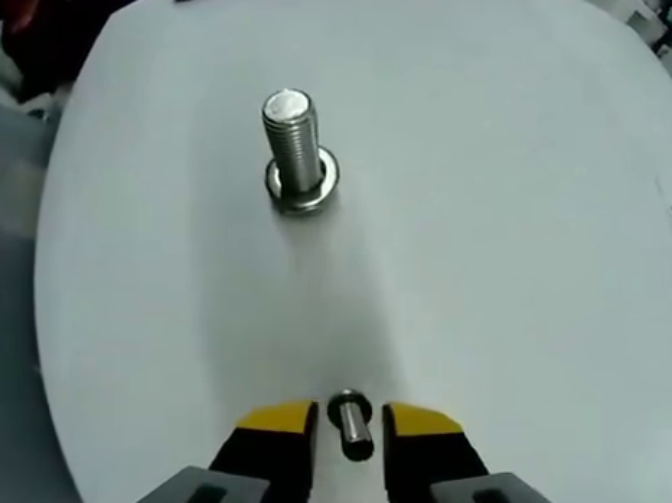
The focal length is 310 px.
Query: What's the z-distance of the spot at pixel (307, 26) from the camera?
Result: That's 20.5 cm.
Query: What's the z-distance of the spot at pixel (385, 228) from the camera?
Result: That's 15.5 cm.
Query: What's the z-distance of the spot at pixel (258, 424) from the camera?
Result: That's 8.0 cm.
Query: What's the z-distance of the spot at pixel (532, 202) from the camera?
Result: That's 16.1 cm.
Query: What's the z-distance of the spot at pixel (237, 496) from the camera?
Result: That's 4.8 cm.
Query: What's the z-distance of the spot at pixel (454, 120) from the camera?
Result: That's 17.6 cm.
